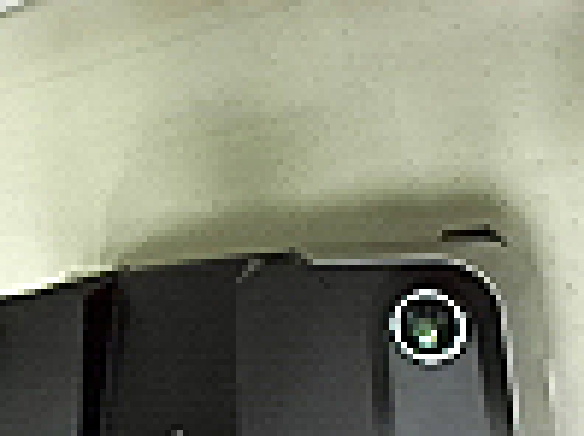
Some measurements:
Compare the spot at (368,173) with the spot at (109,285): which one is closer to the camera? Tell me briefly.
the spot at (109,285)
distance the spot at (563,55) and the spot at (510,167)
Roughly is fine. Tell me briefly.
~143 millimetres
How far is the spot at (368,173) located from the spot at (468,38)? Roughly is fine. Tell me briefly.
Somewhere around 211 millimetres.
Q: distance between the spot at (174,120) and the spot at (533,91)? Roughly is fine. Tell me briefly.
It comes to 525 millimetres.
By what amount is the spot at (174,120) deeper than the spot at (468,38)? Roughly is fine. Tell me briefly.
Roughly 169 millimetres.
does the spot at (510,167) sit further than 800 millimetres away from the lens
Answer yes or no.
No.
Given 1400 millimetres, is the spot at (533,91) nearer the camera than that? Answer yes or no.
Yes.
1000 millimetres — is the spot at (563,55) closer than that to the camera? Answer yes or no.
Yes.
